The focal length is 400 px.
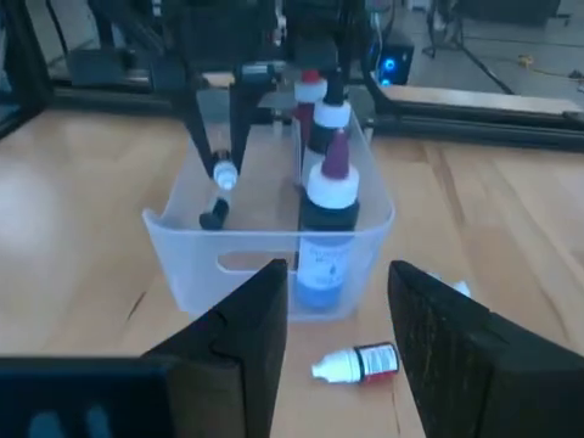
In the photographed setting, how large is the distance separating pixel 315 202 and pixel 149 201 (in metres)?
0.198

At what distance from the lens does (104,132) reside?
46.0 cm

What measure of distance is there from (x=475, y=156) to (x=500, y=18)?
495.5cm

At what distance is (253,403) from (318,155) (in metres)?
0.254

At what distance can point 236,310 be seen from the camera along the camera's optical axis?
0.242 ft

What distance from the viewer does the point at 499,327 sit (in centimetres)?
6.6

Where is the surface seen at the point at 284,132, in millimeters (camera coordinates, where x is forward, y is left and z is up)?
(464, 9, 103)

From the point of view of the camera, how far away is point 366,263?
0.226 meters

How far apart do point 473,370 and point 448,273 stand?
0.253 metres

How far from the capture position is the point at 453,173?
41.5 centimetres

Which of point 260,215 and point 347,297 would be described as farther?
point 260,215

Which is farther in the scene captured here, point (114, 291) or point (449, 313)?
point (114, 291)

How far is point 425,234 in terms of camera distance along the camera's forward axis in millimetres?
333

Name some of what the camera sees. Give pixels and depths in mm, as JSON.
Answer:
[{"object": "cap", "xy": [223, 177], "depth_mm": 302}]

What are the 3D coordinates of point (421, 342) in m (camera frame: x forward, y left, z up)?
(0.081, -0.027, -0.026)

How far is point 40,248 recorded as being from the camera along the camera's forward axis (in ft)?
0.992

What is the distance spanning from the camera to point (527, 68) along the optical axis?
3656mm

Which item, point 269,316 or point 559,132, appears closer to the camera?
point 269,316
